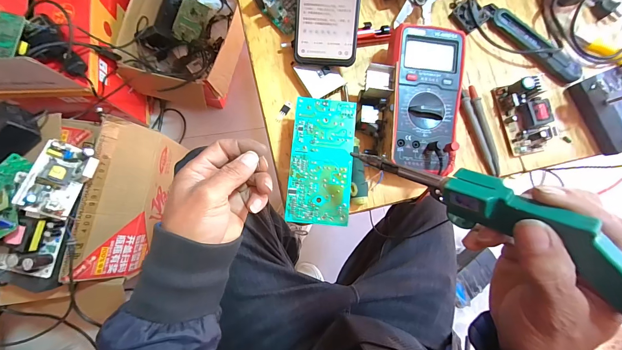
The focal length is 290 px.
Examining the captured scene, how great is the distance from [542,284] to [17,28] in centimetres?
90.7

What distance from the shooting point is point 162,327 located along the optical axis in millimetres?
233

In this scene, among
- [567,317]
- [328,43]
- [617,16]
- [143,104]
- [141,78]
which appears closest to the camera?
[567,317]

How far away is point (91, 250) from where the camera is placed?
21.26 inches

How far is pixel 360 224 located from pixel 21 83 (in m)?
0.839

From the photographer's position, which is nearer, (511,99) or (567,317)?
(567,317)

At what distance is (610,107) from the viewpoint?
389mm

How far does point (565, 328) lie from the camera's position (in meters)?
0.179

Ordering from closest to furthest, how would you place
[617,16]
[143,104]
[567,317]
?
1. [567,317]
2. [617,16]
3. [143,104]

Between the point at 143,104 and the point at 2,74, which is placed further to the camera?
the point at 143,104

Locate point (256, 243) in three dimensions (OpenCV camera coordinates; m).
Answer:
(-0.082, 0.103, 0.435)

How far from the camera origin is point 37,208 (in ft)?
1.481

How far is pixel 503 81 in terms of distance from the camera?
16.22 inches

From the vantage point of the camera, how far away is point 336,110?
0.347 meters

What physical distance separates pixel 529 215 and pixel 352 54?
265mm

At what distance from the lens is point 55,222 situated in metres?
0.492

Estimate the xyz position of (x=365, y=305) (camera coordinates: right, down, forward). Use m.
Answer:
(0.096, 0.232, 0.517)

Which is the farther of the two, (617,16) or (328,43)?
(617,16)

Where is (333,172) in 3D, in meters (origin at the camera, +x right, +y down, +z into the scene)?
(0.026, -0.003, 0.336)

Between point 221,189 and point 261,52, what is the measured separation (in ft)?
0.745

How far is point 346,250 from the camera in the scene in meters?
0.860

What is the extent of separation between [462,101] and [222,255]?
0.363 meters

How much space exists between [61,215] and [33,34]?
0.426 metres
